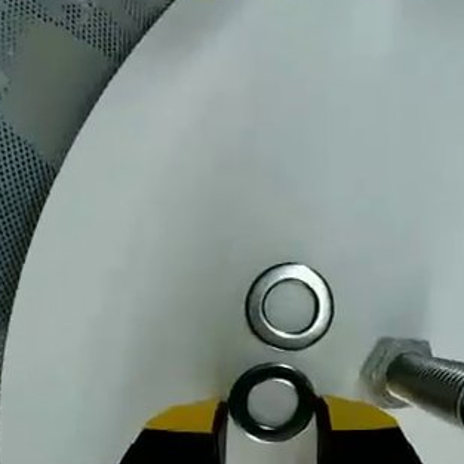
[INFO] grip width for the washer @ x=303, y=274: 36 millimetres
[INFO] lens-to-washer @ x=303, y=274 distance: 131 millimetres
